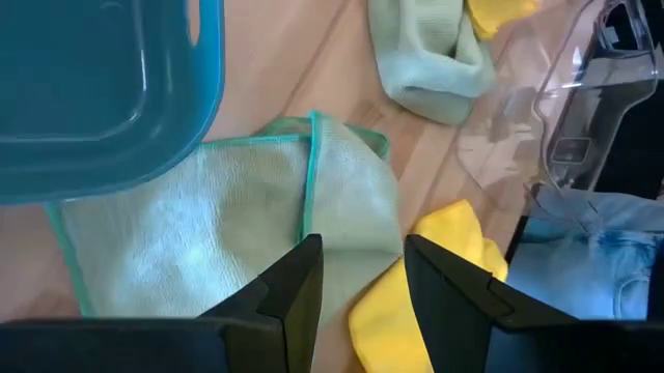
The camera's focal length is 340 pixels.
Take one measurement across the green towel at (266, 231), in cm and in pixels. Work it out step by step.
Actual size ≈ 24.6 cm
Edge pixels: (77, 293), (396, 190)
Apparent size = √((396 − 77)² + (293 − 190)²) = 335 px
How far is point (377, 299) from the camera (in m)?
0.342
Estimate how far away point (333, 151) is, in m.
0.263
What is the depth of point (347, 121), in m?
0.319
